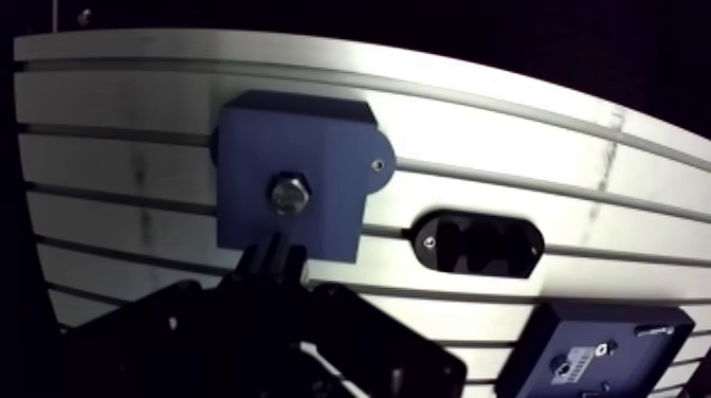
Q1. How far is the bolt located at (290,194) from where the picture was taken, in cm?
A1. 18.8

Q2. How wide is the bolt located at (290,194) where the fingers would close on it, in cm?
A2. 1.8

